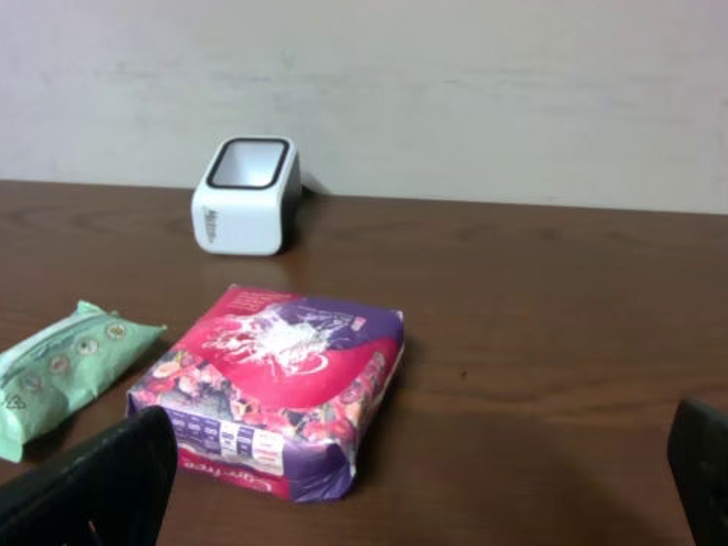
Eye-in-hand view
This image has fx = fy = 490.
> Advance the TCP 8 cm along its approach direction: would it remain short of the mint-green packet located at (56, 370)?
yes
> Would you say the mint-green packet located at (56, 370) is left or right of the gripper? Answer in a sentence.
Relative to the gripper, the mint-green packet located at (56, 370) is on the left.
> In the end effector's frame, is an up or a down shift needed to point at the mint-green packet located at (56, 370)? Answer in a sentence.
To aim directly at the mint-green packet located at (56, 370), the end effector must shift, in its own frame, down.
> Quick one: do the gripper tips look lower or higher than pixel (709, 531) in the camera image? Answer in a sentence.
The gripper tips are higher in the camera image.
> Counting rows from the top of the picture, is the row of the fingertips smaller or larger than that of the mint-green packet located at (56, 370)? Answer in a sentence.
The row number is larger for the fingertips.
